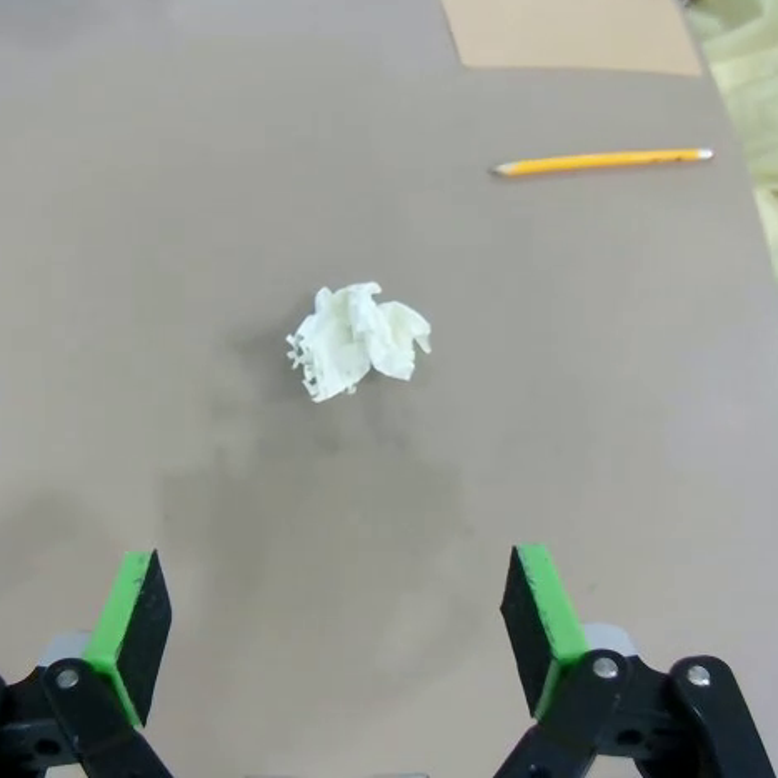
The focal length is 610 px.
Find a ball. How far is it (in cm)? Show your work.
Pixel: (357, 339)
Opposite edges: (289, 353), (425, 319)
Span in pixels = √((425 − 289)² + (353 − 319)²) = 140 px
Physical span ≈ 7.2 cm
Distance = focal length × physical span / span in pixels = 610 × 7.2 / 140 = 31.4 cm
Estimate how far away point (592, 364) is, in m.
0.340
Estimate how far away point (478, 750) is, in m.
0.325
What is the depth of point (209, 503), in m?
0.313
